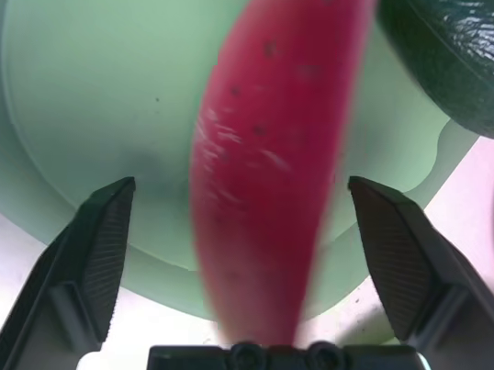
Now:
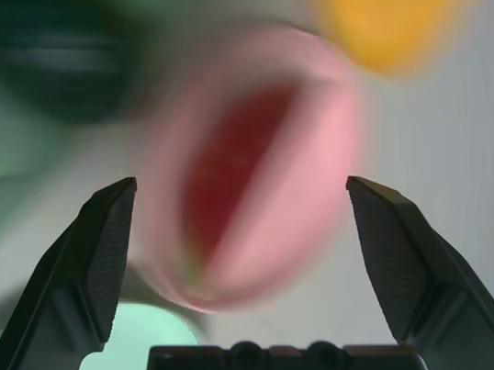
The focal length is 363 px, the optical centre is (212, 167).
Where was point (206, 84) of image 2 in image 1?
out of view
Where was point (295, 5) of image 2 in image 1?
out of view
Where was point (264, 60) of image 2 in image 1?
out of view
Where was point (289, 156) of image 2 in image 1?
out of view
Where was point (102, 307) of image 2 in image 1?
on the gripper
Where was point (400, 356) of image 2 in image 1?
on the gripper
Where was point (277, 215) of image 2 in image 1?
out of view
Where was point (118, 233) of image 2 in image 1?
on the gripper
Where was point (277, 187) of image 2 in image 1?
out of view
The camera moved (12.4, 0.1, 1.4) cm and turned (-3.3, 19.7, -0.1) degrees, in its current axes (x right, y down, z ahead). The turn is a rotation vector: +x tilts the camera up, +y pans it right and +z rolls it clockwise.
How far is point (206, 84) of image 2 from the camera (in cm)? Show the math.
In image 1: out of view, so can't triangulate
Estimated depth ≈ 21.1 cm
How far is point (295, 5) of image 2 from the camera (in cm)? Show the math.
In image 1: out of view, so can't triangulate
Estimated depth ≈ 23.2 cm
